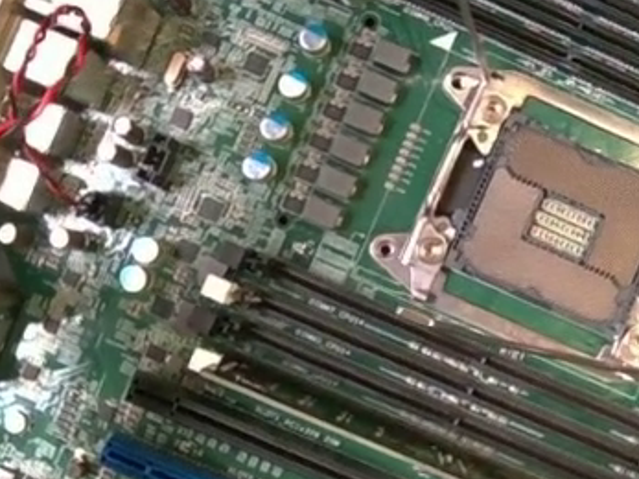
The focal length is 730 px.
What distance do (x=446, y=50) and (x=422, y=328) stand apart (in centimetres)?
8.6

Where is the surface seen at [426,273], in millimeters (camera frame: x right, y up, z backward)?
(33, -10, -220)

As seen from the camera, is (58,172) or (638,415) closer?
(638,415)

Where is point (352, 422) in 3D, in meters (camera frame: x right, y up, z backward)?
(0.010, -0.055, -0.216)

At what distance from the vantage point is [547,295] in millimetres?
216

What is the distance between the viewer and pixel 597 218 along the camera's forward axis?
21.6cm

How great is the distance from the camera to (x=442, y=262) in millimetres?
216

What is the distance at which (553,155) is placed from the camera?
0.712 feet

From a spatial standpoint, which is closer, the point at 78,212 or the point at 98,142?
the point at 78,212

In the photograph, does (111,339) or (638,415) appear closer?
(638,415)

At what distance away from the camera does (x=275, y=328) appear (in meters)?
0.224

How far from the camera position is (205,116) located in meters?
0.230

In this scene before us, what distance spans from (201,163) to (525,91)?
0.334 ft

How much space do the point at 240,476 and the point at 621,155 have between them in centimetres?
15.4

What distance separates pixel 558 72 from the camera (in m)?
0.220

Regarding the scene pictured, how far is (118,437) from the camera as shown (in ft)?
0.732

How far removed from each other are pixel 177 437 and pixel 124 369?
1.05 inches

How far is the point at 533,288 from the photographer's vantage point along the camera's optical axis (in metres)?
0.216

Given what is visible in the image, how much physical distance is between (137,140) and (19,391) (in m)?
0.086

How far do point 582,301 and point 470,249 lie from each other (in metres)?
0.038

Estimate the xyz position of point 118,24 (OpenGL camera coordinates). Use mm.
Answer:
(-53, 58, -206)
